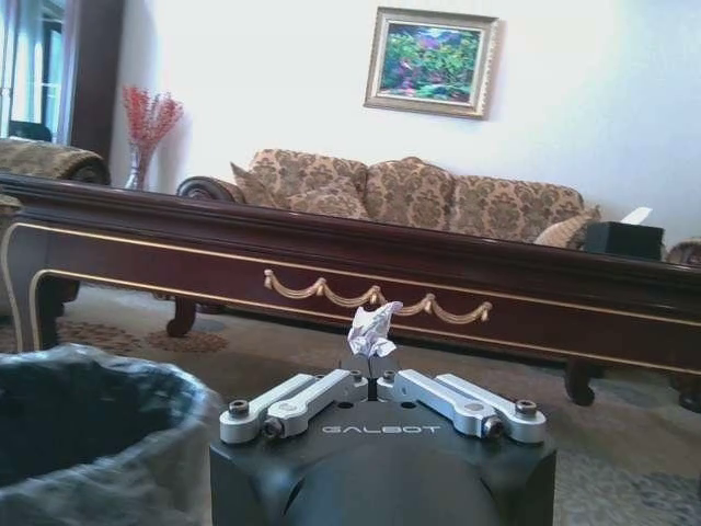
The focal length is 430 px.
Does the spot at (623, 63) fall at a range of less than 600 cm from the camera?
yes

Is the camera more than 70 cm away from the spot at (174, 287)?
yes

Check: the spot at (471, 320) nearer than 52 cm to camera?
no

